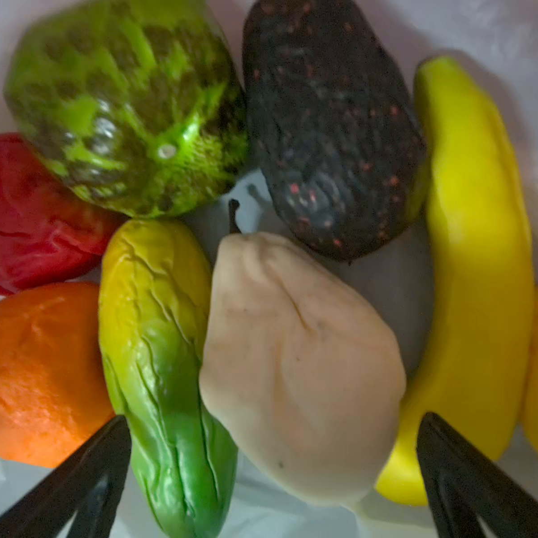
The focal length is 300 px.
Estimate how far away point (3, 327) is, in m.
0.12
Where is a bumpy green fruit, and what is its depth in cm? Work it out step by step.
Pixel: (127, 101)
Edge pixels: (34, 149), (232, 67)
Size in pixels = sqrt((232 - 34)^2 + (149 - 67)^2) = 214 px
Physical size: about 7.0 cm
Depth = focal length * physical size / size in pixels = 300 * 7.0 / 214 = 9.8 cm
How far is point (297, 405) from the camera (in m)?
0.09
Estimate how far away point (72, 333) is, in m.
0.12
